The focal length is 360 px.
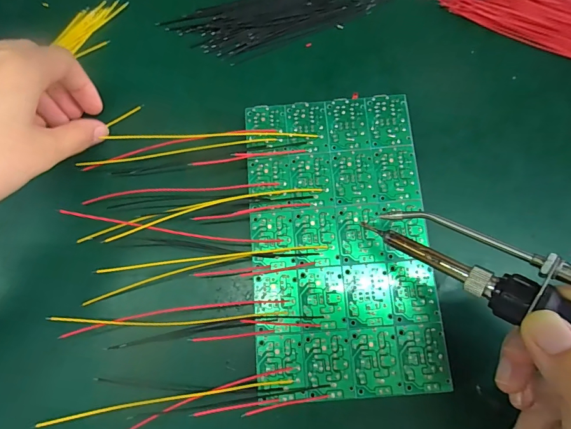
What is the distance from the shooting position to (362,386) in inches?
7.59

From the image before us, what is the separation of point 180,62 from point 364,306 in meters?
0.207

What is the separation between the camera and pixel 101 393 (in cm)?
22.3

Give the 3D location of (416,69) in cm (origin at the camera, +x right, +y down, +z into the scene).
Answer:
(9.1, -10.1, 25.2)

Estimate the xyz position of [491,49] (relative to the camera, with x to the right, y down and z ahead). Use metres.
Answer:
(0.144, -0.115, 0.254)

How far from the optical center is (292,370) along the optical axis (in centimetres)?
19.5

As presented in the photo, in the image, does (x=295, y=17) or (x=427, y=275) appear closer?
(x=427, y=275)

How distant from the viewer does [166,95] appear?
25.5 centimetres

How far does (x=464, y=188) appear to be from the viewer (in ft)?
0.767

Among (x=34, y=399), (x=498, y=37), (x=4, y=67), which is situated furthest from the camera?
(x=498, y=37)

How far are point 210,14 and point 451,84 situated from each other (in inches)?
7.06

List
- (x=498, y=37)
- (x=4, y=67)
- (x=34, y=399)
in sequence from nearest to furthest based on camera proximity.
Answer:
(x=4, y=67), (x=34, y=399), (x=498, y=37)

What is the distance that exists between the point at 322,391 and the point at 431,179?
14.4cm

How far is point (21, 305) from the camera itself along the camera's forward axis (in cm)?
22.7

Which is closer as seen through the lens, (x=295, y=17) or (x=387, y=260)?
(x=387, y=260)

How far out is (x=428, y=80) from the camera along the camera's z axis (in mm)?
250

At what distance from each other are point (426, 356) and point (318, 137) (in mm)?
140

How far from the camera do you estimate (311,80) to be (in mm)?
254

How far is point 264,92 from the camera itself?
25.3 centimetres

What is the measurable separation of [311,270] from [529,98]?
18.9 cm

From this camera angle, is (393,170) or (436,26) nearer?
(393,170)

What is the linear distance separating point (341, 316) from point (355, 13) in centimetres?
21.2

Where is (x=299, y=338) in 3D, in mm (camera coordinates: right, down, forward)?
(8, 68, 200)
